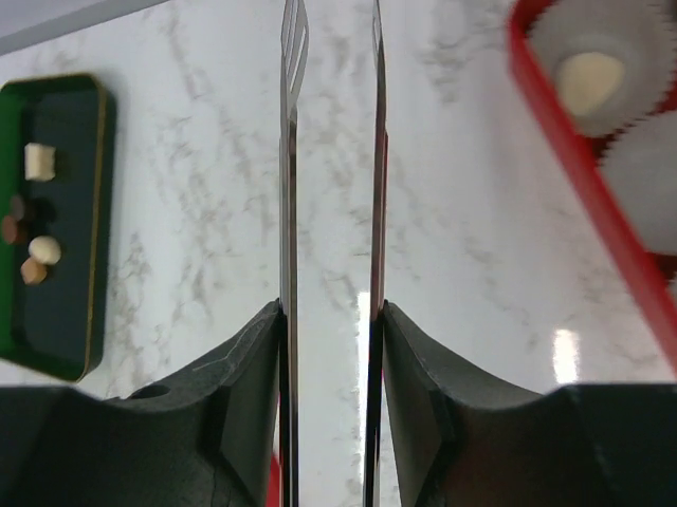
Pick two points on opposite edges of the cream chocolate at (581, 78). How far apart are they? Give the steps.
True size ≈ 3.4 cm
Endpoints: (563, 61), (606, 101)
Apparent size = √((606 − 563)² + (101 − 61)²) = 59 px
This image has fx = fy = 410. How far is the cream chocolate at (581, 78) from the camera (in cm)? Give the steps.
Distance = focal length × true size / apparent size = 410 × 3.4 / 59 = 23.6 cm
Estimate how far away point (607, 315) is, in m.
0.248
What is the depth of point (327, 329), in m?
0.324
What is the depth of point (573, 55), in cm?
23.7
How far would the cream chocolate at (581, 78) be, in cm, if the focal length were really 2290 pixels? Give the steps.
Distance = focal length × true size / apparent size = 2290 × 3.4 / 59 = 132.0 cm
